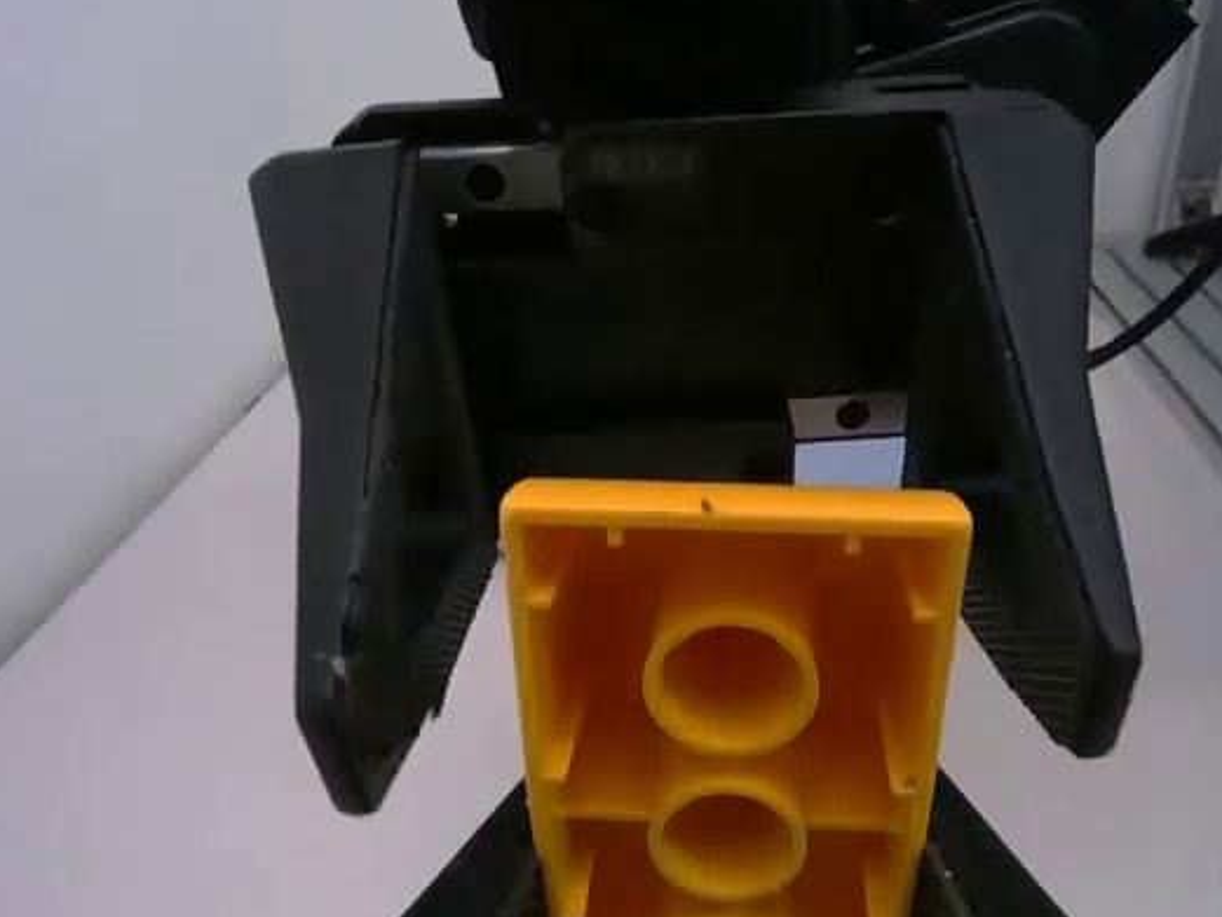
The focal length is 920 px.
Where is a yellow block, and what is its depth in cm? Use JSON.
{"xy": [735, 648], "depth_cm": 7.8}
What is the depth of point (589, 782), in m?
0.077
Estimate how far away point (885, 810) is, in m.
0.076
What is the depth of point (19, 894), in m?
0.354
